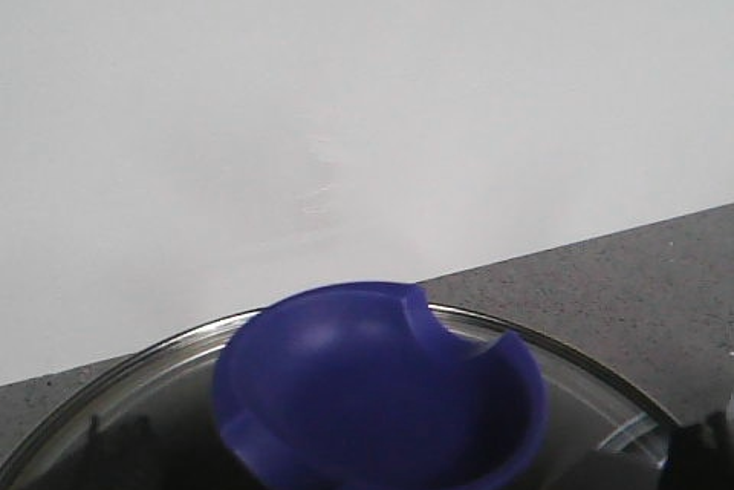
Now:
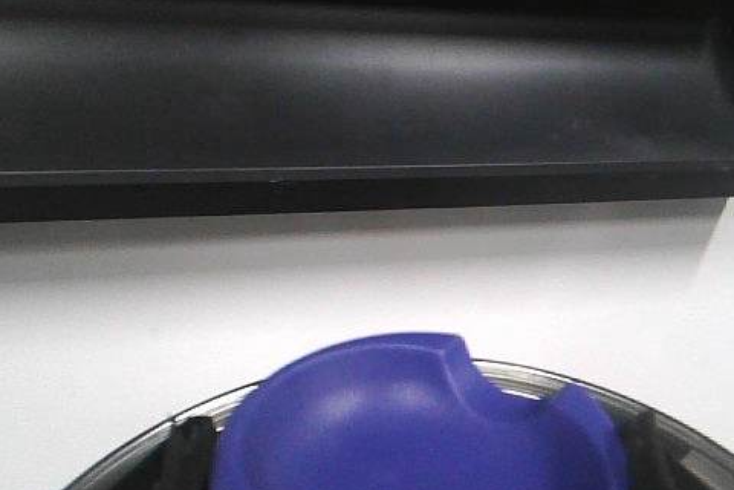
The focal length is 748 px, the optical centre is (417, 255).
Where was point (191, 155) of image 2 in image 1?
out of view
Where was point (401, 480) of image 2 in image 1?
moved
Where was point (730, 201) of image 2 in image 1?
out of view
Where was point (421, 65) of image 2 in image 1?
out of view
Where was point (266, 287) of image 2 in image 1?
out of view
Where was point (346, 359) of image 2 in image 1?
moved
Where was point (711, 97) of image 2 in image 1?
out of view
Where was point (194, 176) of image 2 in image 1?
out of view
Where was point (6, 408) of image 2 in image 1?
out of view
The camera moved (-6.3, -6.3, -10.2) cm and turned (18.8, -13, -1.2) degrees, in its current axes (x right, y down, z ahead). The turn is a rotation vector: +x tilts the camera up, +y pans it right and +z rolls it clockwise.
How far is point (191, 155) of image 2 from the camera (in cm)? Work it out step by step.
Same point in image 1: out of view, so can't triangulate
Estimated depth ≈ 34.4 cm
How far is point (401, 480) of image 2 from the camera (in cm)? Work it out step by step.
Same point in image 1: it moved, so can't triangulate
Estimated depth ≈ 10.7 cm
